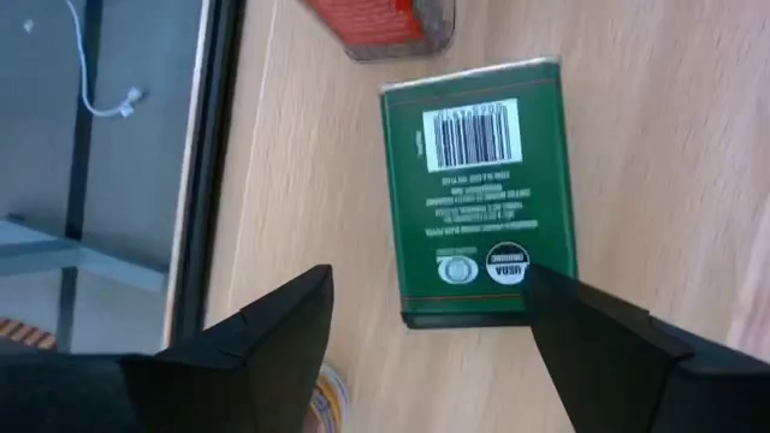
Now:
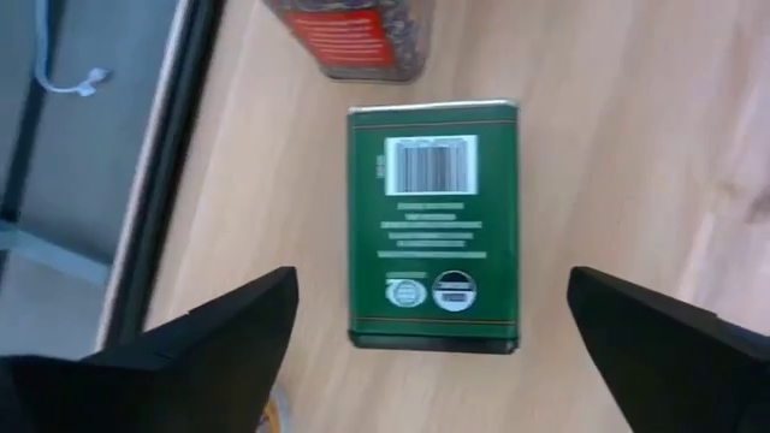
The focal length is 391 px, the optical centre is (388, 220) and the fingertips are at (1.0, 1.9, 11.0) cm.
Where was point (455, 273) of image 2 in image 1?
[507, 245]
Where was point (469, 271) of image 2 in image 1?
[521, 241]
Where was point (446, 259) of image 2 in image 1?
[497, 231]
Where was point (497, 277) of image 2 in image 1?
[550, 245]
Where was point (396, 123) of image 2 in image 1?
[431, 96]
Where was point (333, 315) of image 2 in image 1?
[385, 299]
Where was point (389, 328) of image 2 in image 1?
[442, 308]
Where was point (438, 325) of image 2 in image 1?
[493, 300]
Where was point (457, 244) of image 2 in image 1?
[507, 215]
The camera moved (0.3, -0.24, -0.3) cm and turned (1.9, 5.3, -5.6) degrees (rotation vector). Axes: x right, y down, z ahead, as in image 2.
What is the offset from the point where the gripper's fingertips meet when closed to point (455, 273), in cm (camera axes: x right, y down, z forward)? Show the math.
Match in image 1: (507, 245)
Lens distortion: small, but the point shifts too little to triangulate reliably
Depth by eye ~ 12.4 cm
Right of the camera = (x - centre x) * depth / focal length = (455 - 388) * 12.4 / 391 = 2.1 cm
Down from the camera = (y - centre y) * depth / focal length = (273 - 220) * 12.4 / 391 = 1.7 cm
Offset = (right, down, depth) - fingertips = (2.1, 1.7, 12.4) - (1.0, 1.9, 11.0) = (1.1, -0.2, 1.4) cm
Would the fingertips close on that exact spot? maybe
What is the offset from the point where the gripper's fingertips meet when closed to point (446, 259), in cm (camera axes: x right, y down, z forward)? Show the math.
Match in image 1: (497, 231)
Lens distortion: small
Corrected for the turn = (497, 231) rotated by (-1.9, -5.3, 5.6) degrees = (457, 252)
Disparity in x = 457 - 446 = 11 px
Pixels from centre = 457 - 388 = 69 px
Depth = (focal length * move right - pixels from centre * move ahead) / disparity = (391 * 0.3 - 69 * (-0.3)) / 11 = (117.3 - (-20.7)) / 11 = 138 / 11 = 12.5 cm
Right of the camera = (x - centre x) * depth / focal length = (446 - 388) * 12.5 / 391 = 1.9 cm
Down from the camera = (y - centre y) * depth / focal length = (259 - 220) * 12.5 / 391 = 1.2 cm
Offset = (right, down, depth) - fingertips = (1.9, 1.2, 12.5) - (1.0, 1.9, 11.0) = (0.9, -0.7, 1.5) cm
Would the fingertips close on that exact spot? no
